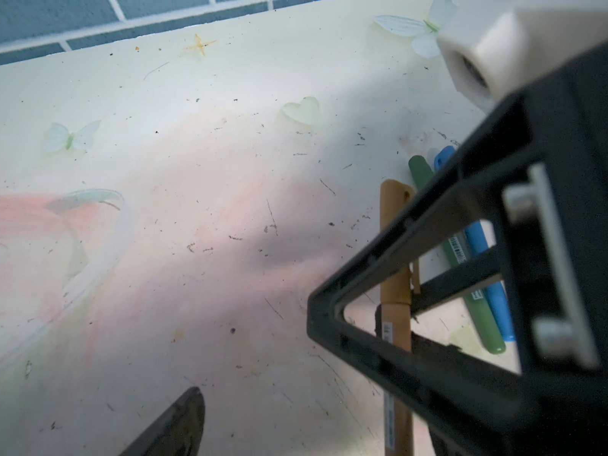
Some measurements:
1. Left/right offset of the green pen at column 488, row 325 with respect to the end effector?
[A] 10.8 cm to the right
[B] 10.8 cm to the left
A
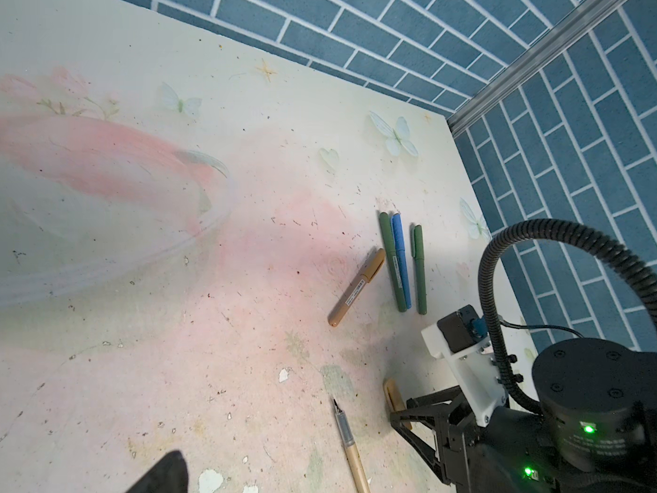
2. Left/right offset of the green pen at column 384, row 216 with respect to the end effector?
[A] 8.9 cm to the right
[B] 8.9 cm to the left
A
